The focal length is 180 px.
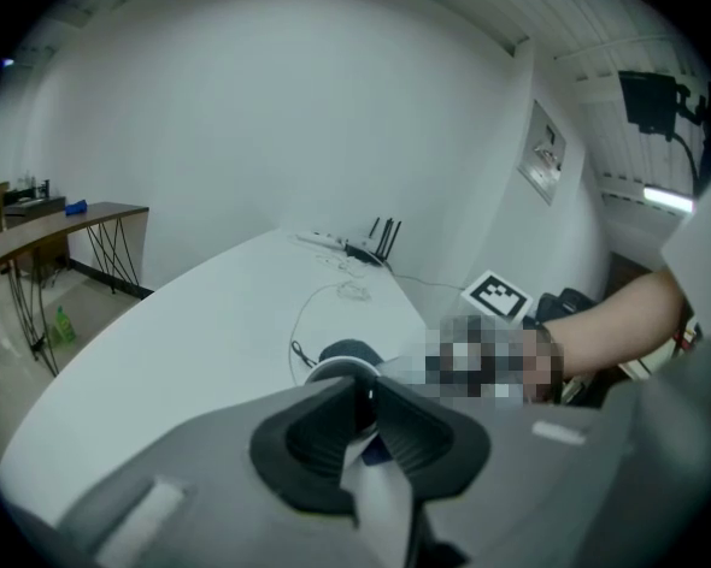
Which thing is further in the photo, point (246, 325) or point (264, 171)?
point (264, 171)

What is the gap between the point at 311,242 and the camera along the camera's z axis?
83.4 centimetres

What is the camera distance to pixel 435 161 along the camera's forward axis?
2.818 ft

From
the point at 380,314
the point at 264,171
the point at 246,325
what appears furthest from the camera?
the point at 264,171

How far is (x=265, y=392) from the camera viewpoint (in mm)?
181

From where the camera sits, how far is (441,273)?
3.658 ft

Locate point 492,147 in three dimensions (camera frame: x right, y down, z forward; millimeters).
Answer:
(849, -865, 816)

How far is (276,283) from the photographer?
0.413 meters

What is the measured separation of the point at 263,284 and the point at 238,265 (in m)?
0.115

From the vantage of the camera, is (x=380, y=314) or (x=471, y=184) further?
(x=471, y=184)

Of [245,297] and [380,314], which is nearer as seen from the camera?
[245,297]

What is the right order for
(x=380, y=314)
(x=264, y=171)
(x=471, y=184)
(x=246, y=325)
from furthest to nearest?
(x=471, y=184) → (x=264, y=171) → (x=380, y=314) → (x=246, y=325)

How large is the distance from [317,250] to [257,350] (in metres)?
0.566

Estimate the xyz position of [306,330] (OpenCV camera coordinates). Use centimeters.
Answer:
(-8.6, 8.1, 30.6)

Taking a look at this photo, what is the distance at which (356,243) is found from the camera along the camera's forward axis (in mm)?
810

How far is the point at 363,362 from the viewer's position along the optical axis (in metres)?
0.132

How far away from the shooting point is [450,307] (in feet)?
3.648

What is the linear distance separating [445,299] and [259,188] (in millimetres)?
1283

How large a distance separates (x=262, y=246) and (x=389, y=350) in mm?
554

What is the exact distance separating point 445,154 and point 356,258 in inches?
31.41

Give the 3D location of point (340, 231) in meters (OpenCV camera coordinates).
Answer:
(-0.083, -0.290, 0.980)

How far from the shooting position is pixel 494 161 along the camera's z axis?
2.712ft

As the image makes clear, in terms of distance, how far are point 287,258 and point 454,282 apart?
3.187 feet
